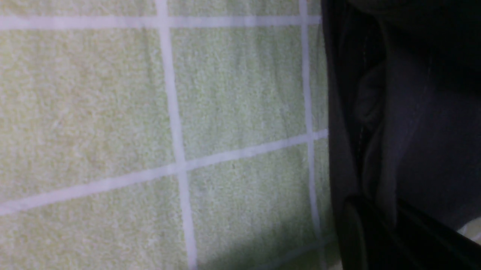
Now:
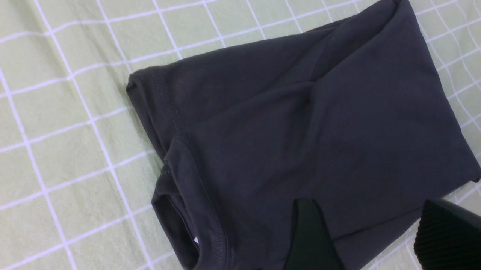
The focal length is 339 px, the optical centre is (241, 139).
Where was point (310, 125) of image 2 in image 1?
out of view
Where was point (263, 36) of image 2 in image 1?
out of view
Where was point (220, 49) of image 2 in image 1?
out of view
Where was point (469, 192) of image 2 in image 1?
out of view
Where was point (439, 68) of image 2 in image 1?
out of view
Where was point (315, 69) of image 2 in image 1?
out of view
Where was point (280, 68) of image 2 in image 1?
out of view
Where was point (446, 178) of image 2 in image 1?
out of view
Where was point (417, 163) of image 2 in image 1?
out of view
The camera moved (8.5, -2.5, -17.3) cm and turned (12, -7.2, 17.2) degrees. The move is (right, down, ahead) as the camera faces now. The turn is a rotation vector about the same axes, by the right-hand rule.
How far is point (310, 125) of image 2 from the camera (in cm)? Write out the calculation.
In image 1: out of view, so can't triangulate
Estimated depth ~ 31.1 cm
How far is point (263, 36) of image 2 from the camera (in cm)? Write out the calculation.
In image 1: out of view, so can't triangulate
Estimated depth ~ 34.4 cm
